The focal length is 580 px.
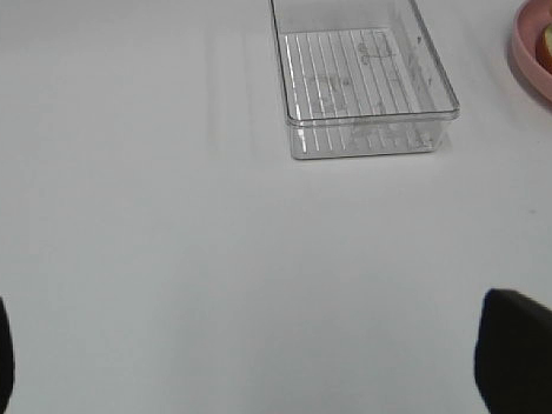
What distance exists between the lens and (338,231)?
1.425 ft

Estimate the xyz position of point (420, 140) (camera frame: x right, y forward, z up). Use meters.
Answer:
(0.117, 0.476, 0.054)

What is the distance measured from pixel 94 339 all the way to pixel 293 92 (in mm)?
277

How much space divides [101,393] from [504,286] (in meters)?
0.273

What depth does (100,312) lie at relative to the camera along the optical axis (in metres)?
0.388

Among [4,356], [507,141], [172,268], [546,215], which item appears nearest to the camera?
[4,356]

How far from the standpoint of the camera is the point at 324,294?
0.402 meters

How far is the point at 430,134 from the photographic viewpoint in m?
0.471

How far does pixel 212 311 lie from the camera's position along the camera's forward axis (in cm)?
39.1

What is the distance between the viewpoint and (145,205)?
444 mm

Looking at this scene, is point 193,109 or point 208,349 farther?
point 193,109

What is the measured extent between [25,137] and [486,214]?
1.241ft

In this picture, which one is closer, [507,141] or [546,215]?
[546,215]

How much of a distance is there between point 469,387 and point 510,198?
0.527ft

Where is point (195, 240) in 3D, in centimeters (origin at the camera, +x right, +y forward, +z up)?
(-5.9, 42.5, -2.5)

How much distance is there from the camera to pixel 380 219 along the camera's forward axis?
17.41 inches

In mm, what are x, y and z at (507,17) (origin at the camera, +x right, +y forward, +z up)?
(235, 602, 194)

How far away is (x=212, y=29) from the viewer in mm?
581

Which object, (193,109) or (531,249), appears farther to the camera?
(193,109)

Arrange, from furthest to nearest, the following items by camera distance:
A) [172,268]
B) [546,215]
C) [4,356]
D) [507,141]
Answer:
[507,141]
[546,215]
[172,268]
[4,356]

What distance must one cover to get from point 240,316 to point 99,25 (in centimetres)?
36.1

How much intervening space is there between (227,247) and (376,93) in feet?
0.693

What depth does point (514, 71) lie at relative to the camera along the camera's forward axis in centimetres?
55.0
